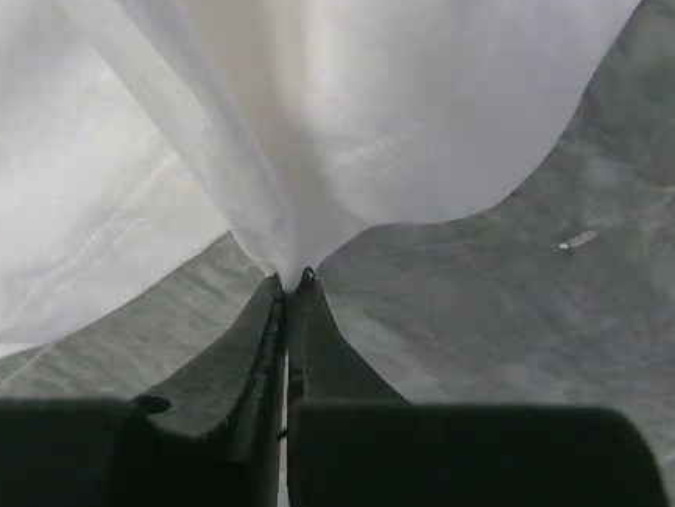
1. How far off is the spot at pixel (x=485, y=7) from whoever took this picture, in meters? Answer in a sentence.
The distance from the camera to the spot at pixel (x=485, y=7) is 0.11 m.
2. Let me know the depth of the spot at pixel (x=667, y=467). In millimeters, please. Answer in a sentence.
The camera sees the spot at pixel (x=667, y=467) at a depth of 208 mm.
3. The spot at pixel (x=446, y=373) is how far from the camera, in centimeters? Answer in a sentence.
The spot at pixel (x=446, y=373) appears at a camera distance of 19 cm.
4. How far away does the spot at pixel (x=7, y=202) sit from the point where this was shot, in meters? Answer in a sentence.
Seen from the camera, the spot at pixel (x=7, y=202) lies at a depth of 0.15 m.
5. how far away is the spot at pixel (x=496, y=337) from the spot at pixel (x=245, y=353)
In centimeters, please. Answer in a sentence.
As the crow flies, the spot at pixel (x=245, y=353) to the spot at pixel (x=496, y=337) is 10 cm.
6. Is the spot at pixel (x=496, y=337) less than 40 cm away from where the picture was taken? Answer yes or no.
Yes.
